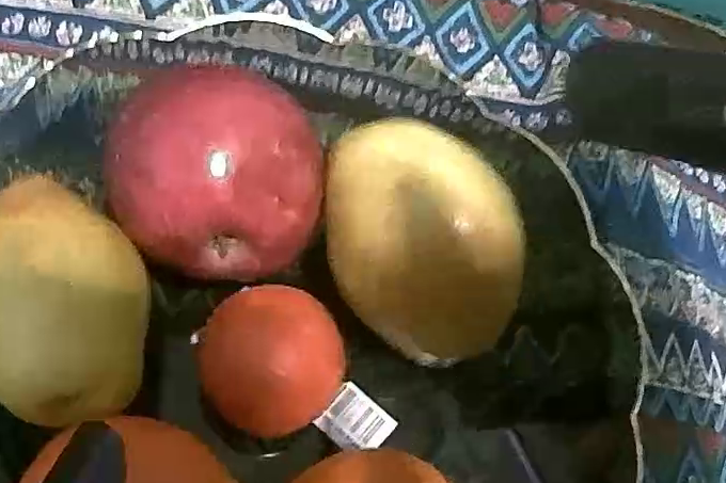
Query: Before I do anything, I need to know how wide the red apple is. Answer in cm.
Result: 6.7
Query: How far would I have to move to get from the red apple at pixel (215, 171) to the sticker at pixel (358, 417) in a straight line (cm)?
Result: 9.9
